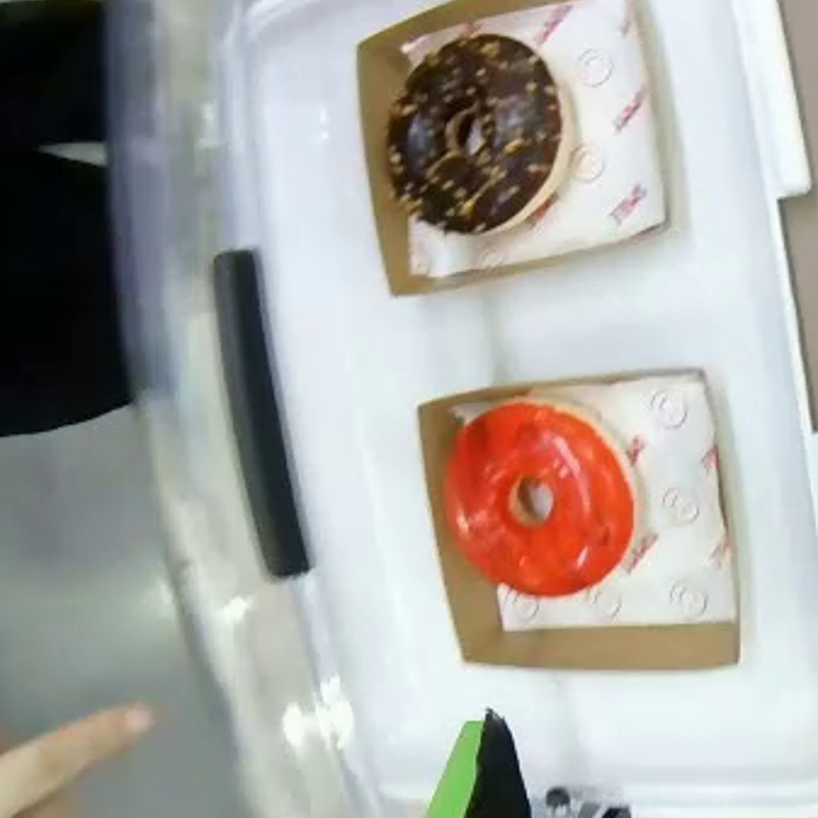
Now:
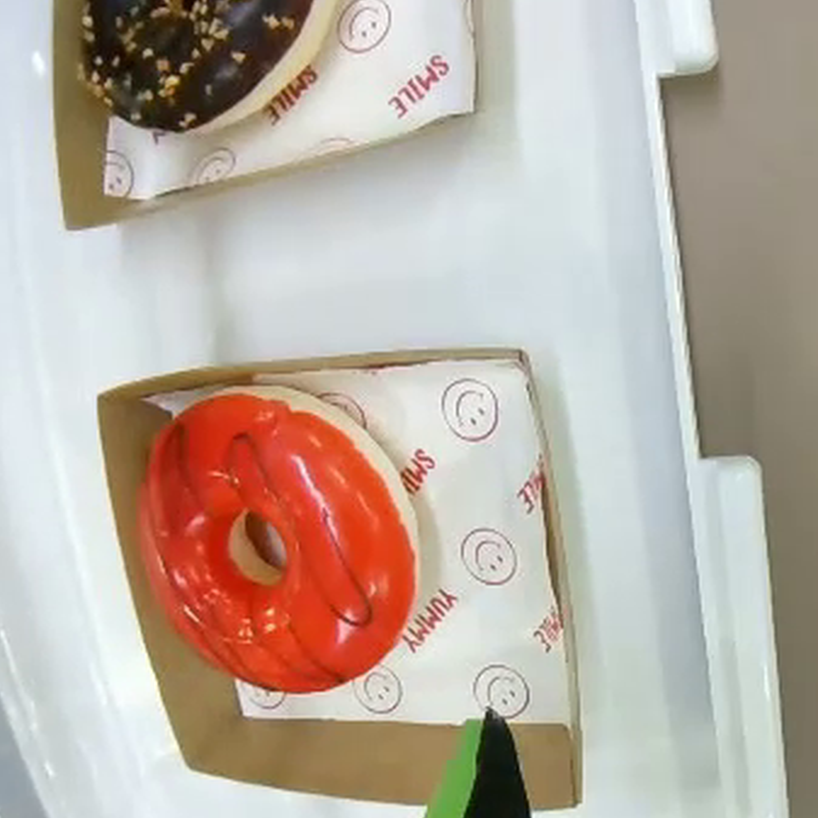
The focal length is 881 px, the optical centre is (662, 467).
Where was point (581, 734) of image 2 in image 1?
[741, 626]
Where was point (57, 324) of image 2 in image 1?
[382, 356]
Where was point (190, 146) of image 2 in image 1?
[471, 242]
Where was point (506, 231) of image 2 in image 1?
[687, 297]
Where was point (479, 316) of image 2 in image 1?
[672, 351]
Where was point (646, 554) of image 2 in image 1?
[783, 503]
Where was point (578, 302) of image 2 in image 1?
[735, 340]
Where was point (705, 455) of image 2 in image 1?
out of view
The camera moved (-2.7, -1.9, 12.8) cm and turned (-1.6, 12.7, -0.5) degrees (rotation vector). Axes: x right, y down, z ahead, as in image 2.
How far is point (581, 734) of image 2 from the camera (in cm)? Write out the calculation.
Same point in image 1: (741, 626)
Lens distortion: too large to triangulate
Depth by eye ≈ 24.5 cm
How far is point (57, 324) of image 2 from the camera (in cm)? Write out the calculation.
Same point in image 1: (382, 356)
Lens distortion: too large to triangulate
Depth by eye ≈ 21.9 cm
